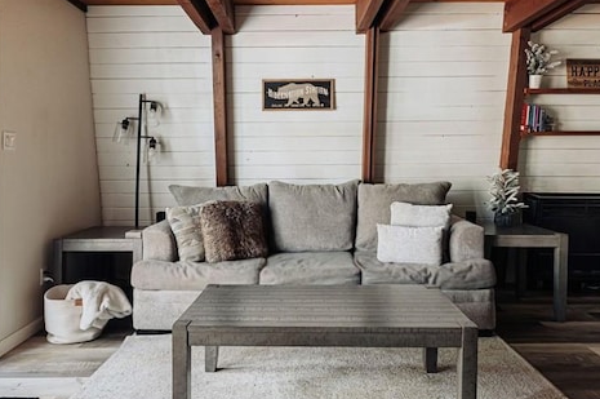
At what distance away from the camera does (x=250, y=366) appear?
2692 mm

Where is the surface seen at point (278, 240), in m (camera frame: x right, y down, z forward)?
(-0.15, 0.30, 3.71)

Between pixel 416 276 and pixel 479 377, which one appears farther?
pixel 416 276

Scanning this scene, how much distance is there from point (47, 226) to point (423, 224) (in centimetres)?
252

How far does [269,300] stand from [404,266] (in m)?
1.08

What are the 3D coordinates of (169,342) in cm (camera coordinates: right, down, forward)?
(-75, 83, 304)

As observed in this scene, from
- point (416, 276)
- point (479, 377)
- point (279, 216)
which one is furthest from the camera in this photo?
point (279, 216)

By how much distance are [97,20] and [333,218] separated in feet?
7.91

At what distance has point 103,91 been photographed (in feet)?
13.4

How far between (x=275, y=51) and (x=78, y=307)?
2.30m

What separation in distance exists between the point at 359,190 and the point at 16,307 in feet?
7.71

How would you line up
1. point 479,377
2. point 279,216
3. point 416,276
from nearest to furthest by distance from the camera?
1. point 479,377
2. point 416,276
3. point 279,216

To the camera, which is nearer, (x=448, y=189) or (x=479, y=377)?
(x=479, y=377)

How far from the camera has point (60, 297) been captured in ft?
11.0

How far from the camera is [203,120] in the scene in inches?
162

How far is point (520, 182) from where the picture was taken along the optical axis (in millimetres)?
4112

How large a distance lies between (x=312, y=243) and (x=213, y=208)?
0.78m

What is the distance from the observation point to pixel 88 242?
3.48m

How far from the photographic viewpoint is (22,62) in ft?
10.2

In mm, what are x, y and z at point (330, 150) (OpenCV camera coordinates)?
(261, -408, 4116)

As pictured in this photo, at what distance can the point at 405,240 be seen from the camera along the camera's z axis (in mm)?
3218

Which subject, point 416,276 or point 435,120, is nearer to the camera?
point 416,276

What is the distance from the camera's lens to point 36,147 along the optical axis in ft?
10.8
